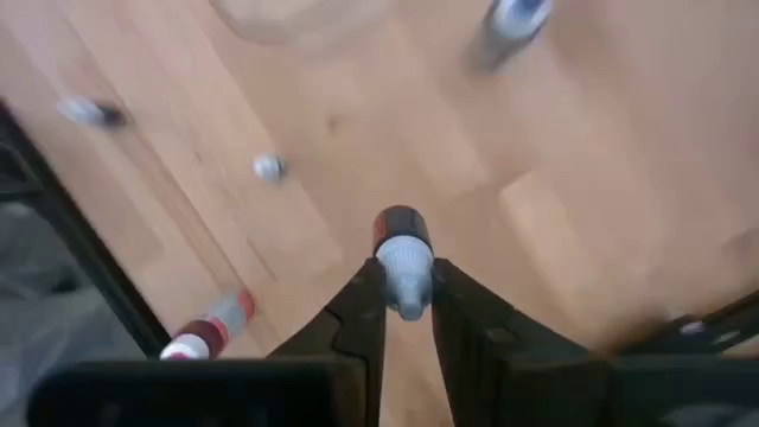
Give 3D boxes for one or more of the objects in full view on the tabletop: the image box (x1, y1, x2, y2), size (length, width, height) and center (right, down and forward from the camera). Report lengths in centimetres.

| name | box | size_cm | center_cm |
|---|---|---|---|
| small white cap | [57, 96, 107, 125] | [6.5, 2.4, 3.8] | [-26.3, -9.1, 32.9] |
| small white cap | [253, 155, 285, 184] | [2.7, 2.1, 2.4] | [-9.5, -4.0, 33.3] |

